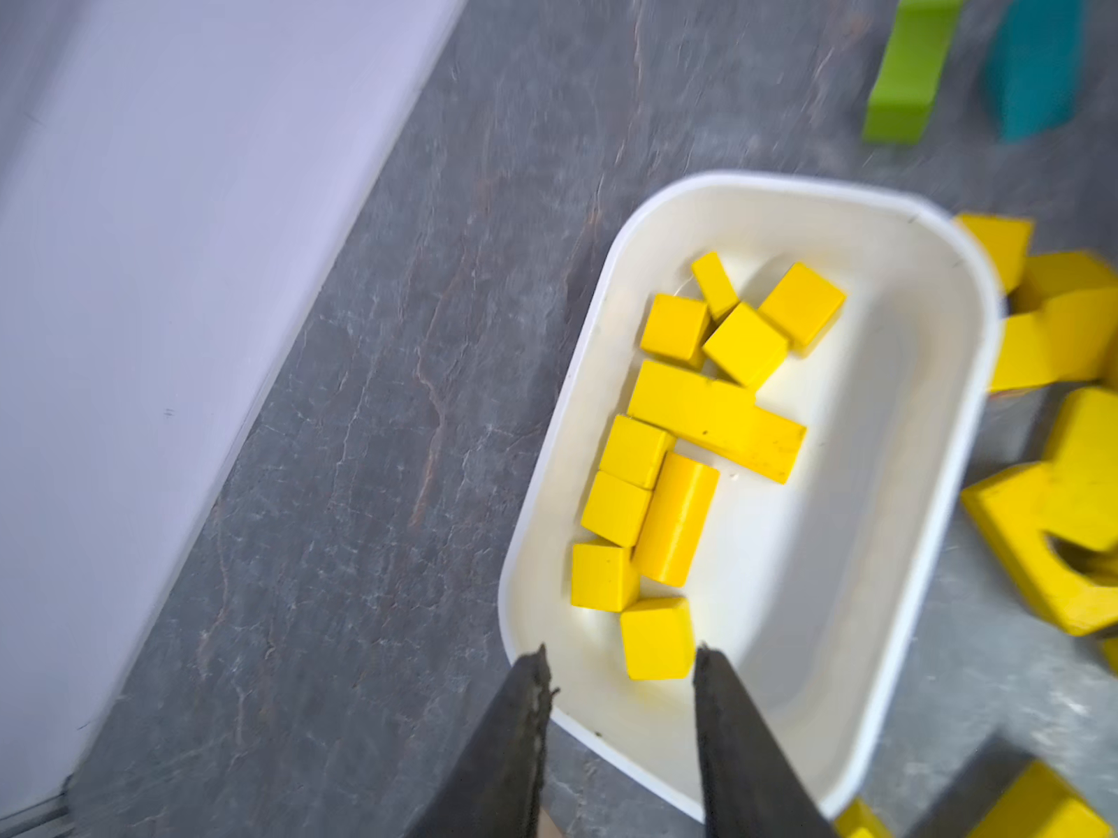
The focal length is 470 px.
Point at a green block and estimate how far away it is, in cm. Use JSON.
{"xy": [901, 103], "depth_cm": 23.1}
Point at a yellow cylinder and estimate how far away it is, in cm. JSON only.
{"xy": [686, 484], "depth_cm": 24.0}
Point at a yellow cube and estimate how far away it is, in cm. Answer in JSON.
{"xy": [654, 623], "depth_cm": 23.4}
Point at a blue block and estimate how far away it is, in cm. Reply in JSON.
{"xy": [1031, 74], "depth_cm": 21.8}
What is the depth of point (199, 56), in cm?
30.9
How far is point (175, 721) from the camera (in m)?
0.390
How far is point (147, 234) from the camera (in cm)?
32.8
